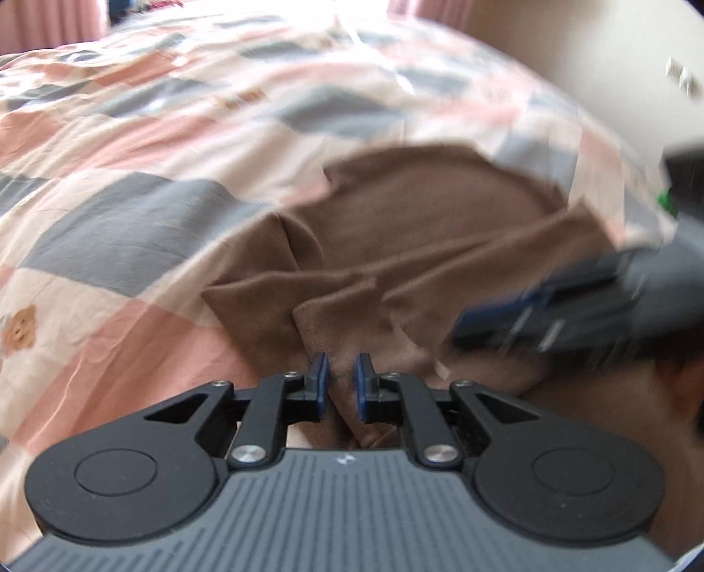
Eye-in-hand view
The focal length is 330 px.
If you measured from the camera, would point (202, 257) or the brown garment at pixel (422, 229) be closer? point (202, 257)
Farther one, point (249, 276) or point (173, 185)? point (173, 185)
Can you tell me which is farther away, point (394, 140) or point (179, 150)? point (394, 140)
